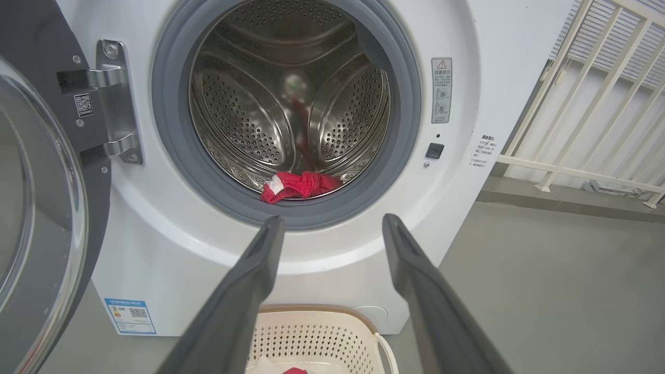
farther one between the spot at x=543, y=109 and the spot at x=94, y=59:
the spot at x=543, y=109
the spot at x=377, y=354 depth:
16.8 inches
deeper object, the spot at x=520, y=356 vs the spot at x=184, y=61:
the spot at x=520, y=356
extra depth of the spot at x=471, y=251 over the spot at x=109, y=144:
26.2 inches
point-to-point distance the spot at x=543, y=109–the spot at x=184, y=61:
65.3 inches
